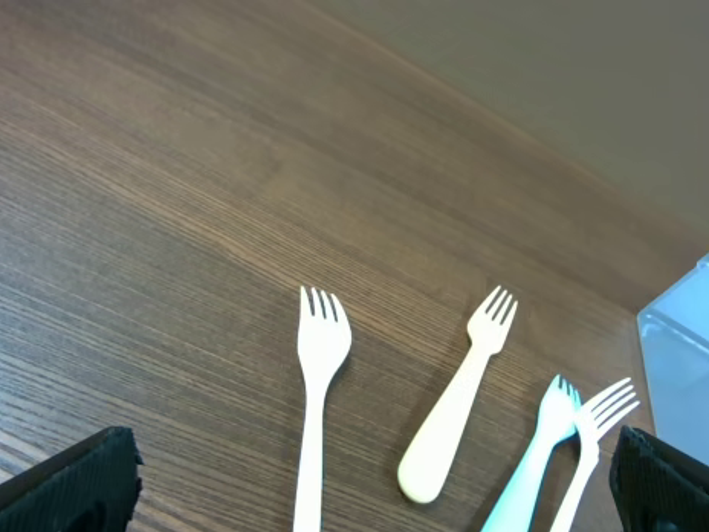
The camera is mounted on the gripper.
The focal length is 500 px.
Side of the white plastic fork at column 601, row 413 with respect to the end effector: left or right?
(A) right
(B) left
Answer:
A
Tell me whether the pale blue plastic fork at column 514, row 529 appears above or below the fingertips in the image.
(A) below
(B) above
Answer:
A
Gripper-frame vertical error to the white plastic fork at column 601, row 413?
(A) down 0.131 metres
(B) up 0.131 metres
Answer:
A
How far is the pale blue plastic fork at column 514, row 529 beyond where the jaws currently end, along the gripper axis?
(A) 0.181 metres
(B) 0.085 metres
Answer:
B
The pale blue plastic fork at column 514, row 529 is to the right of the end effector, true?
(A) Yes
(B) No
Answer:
A
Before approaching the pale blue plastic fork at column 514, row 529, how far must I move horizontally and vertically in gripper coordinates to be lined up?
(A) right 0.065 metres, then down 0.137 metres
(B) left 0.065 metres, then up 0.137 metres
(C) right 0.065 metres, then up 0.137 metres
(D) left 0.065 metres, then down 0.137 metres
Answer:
A
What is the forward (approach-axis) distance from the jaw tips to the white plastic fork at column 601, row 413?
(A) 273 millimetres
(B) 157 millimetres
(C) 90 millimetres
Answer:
B
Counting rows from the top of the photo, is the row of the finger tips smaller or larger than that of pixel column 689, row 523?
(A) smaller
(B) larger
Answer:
A
